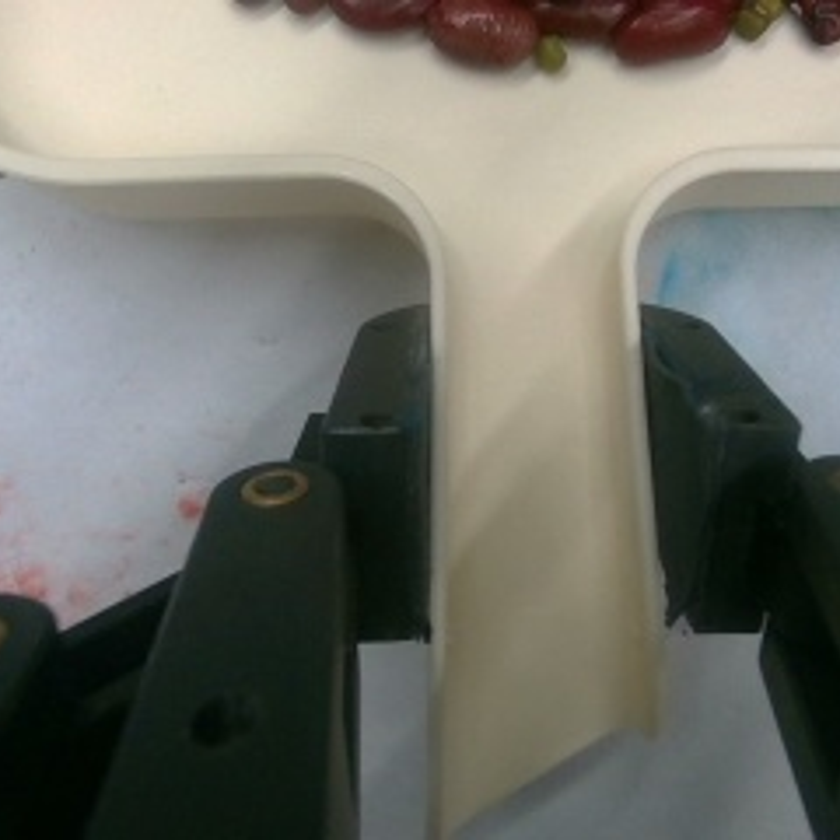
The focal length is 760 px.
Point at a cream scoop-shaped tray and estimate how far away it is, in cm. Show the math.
Pixel: (197, 106)
Edge pixels: (518, 71), (518, 785)
Size in the image = 785 − 71 = 714 px
Real size ≈ 9.6 cm
Depth = focal length × real size / size in the image = 760 × 9.6 / 714 = 10.2 cm
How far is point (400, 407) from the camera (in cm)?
7.6
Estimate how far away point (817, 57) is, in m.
0.110
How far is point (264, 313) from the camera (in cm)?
12.0
